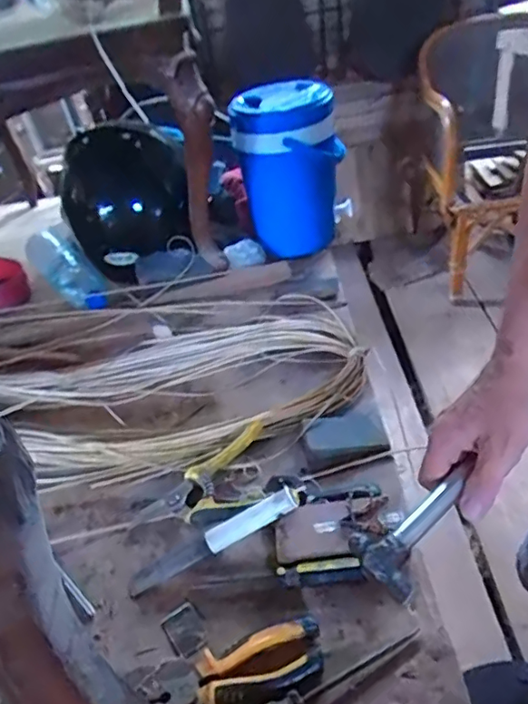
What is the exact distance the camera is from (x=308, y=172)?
34.54 inches

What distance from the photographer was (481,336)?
1647 millimetres

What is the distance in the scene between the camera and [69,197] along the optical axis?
0.87 m

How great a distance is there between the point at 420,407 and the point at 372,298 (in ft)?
1.65

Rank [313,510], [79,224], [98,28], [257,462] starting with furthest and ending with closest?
[79,224] → [98,28] → [257,462] → [313,510]

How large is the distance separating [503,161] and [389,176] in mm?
469

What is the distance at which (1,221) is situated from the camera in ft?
3.89

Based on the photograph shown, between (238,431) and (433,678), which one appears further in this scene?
(238,431)

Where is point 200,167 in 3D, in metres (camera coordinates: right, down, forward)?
(-0.095, -0.275, 0.820)

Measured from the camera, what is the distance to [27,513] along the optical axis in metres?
0.23

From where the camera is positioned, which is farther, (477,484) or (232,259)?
(232,259)

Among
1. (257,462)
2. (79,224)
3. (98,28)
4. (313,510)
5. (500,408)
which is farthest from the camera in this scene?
(79,224)

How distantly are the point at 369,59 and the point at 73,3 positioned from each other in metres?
1.42

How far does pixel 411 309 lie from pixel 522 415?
1.43 metres

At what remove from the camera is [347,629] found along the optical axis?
489mm

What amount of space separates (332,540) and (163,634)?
179 mm

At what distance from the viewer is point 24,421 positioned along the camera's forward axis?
2.290 feet

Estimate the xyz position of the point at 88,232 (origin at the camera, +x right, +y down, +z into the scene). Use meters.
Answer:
(-0.300, -0.204, 0.939)

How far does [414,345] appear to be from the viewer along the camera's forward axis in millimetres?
1734

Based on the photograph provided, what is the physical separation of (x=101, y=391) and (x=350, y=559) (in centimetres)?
40.6

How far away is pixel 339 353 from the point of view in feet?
2.48

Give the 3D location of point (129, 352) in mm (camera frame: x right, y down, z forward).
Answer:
(-188, 1, 768)

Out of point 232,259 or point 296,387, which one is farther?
point 232,259
